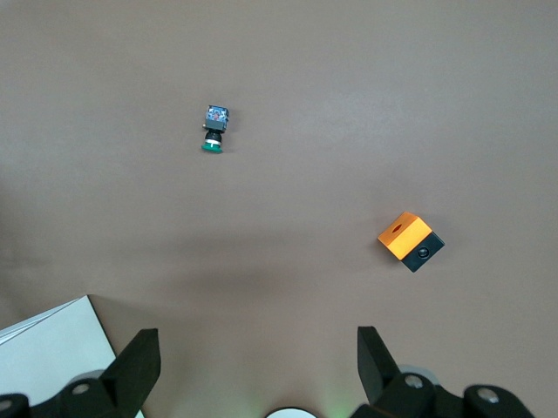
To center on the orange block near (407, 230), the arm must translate right.
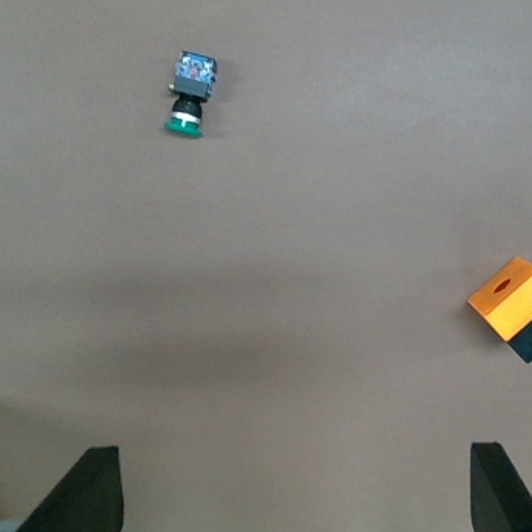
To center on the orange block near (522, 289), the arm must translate right.
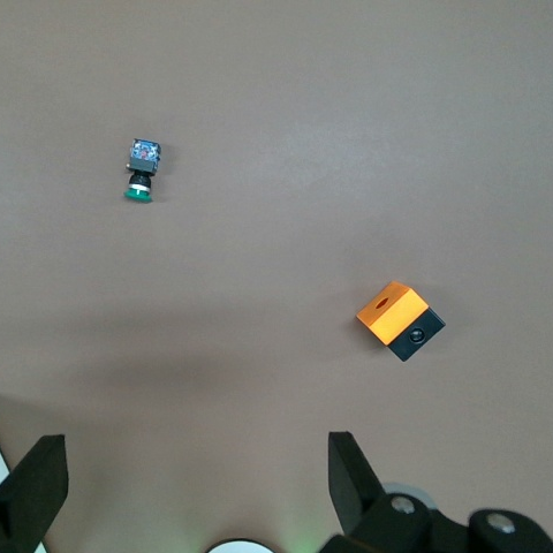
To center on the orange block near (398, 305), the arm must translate right.
